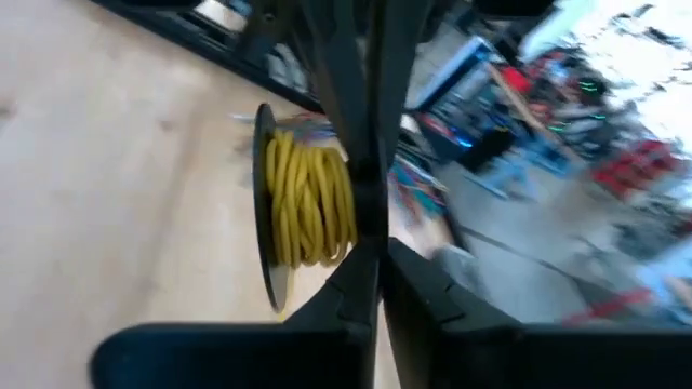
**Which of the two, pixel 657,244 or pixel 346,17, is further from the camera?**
pixel 657,244

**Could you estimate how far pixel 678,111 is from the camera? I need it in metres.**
2.99 m

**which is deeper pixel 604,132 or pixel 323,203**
pixel 604,132

